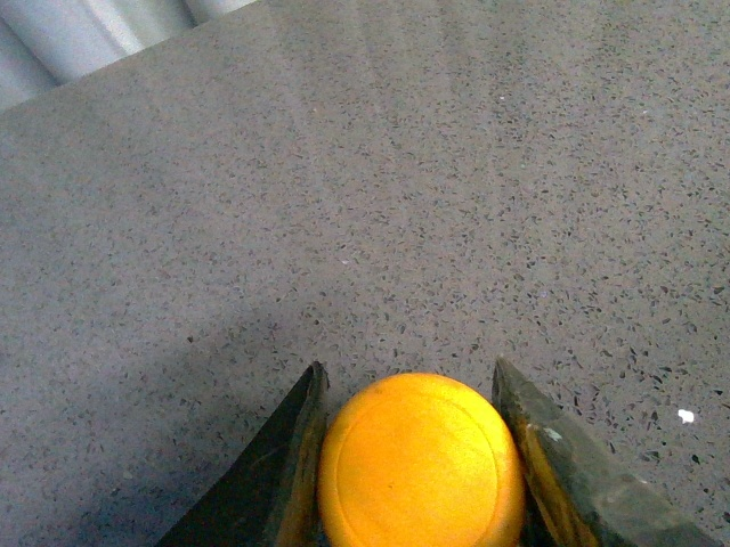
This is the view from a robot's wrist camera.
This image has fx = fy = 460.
Q: the spot at (390, 172) vs the spot at (181, 24), which is further away
A: The spot at (181, 24).
Q: Next: the spot at (82, 410) or the spot at (357, 122), which is closer to the camera?
A: The spot at (82, 410).
Q: At what distance from the camera does the speckled grey table at pixel (400, 172) appear?
A: 229 mm.
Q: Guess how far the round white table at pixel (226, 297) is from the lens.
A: Round white table not visible.
